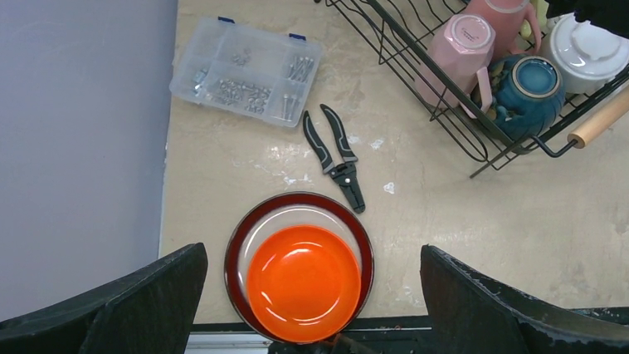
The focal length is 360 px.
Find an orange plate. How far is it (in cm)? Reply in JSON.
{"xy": [304, 285], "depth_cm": 48.4}
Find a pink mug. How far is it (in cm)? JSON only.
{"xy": [509, 14], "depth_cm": 44.3}
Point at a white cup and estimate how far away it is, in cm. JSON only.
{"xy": [587, 52], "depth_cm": 47.5}
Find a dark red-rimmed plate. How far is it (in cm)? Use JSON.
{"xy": [285, 208], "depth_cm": 51.1}
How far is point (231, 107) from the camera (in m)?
0.525
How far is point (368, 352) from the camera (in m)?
0.375
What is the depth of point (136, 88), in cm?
51.9
